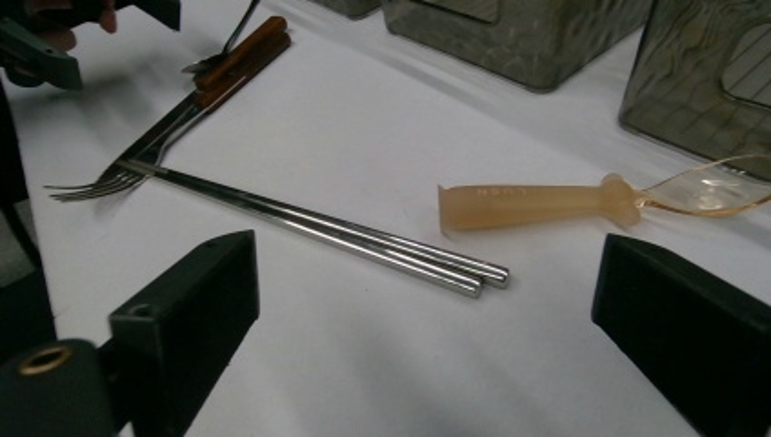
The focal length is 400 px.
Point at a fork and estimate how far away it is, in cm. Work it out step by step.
Location: (268, 40)
Endpoints: (73, 199), (288, 37)
Size in the image = √((288 − 73)² + (199 − 37)²) = 269 px
Real size ≈ 18.9 cm
Distance from the camera = focal length × real size / size in the image = 400 × 18.9 / 269 = 28.1 cm
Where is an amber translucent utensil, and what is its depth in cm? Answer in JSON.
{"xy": [724, 186], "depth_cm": 16.3}
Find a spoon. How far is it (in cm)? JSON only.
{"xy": [199, 68], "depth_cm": 29.5}
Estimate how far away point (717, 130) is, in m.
0.162
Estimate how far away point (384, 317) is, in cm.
15.4
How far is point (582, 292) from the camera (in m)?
0.146
